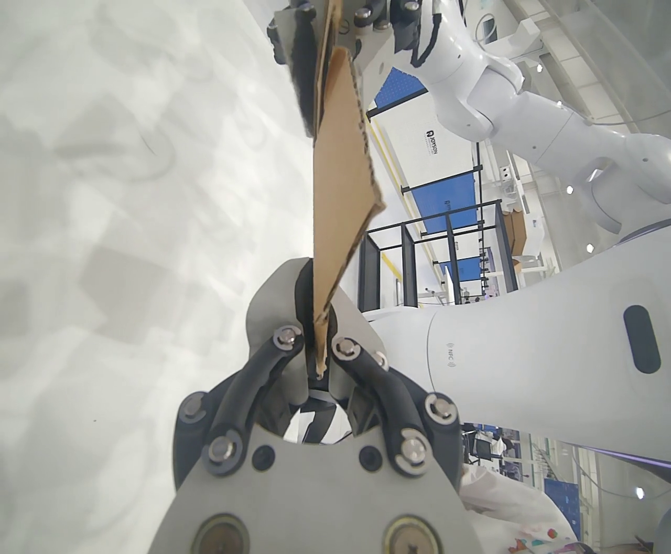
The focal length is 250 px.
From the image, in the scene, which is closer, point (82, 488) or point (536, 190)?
point (82, 488)

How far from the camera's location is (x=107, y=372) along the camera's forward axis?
175 mm

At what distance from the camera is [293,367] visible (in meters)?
0.09

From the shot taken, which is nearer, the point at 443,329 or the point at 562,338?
the point at 562,338

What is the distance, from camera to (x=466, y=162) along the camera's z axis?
3.22m

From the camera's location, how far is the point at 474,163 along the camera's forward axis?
3.20m

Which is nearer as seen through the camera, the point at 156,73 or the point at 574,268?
the point at 156,73

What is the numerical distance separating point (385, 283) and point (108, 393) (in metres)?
2.63

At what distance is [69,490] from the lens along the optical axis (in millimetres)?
142

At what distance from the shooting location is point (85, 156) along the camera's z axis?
0.18 m

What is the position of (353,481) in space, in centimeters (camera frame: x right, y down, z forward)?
(0.7, 4.4, 5.4)

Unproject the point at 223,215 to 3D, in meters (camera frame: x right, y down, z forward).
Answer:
(-0.114, -0.077, 0.292)

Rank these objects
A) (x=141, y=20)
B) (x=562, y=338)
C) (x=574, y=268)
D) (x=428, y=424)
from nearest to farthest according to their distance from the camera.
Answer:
(x=428, y=424) < (x=141, y=20) < (x=562, y=338) < (x=574, y=268)

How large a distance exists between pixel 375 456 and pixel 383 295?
2614 millimetres

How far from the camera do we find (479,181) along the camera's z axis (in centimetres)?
330.2

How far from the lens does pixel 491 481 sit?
2.054 ft

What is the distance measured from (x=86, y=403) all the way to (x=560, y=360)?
1.543 feet

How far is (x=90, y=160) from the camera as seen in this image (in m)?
0.18

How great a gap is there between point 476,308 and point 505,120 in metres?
0.29

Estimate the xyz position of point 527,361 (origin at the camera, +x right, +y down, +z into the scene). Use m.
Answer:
(0.276, 0.107, 0.321)

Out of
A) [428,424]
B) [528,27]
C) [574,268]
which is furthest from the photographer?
[528,27]

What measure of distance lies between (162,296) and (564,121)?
54.0 centimetres

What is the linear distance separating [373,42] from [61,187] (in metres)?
0.23
